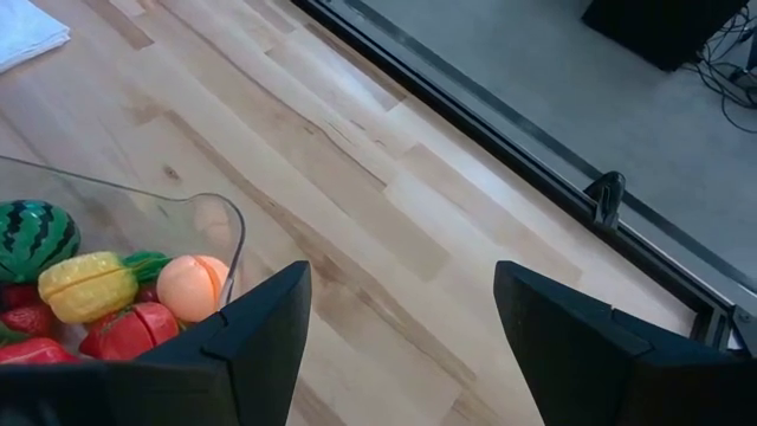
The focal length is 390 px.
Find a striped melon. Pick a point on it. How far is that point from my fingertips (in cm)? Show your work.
Where the fingertips would meet: pixel (414, 277), depth ≈ 10.9 cm
Striped melon: pixel (36, 237), depth ≈ 26.4 cm
Forward = object depth − fingertip depth = 26.4 − 10.9 = 15.5 cm
Right of the fingertips ≈ -24.6 cm
Down from the fingertips ≈ -0.1 cm
Distance = √(forward² + right² + down²) = √(15.5² + (-24.6)² + (-0.1)²) = 29.1 cm
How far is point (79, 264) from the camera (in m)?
0.266
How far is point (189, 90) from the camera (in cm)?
42.2
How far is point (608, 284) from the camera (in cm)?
39.6
